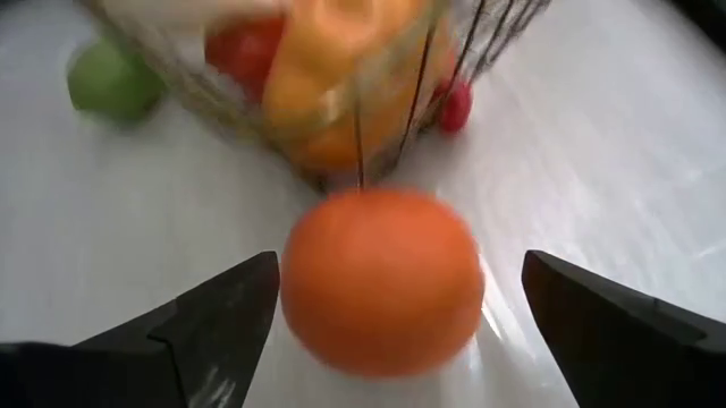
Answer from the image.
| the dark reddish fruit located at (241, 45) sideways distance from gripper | Left by 0.068 m. |
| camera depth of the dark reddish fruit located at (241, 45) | 0.165 m. |
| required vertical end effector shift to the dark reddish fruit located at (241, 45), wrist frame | Up by 0.065 m. |
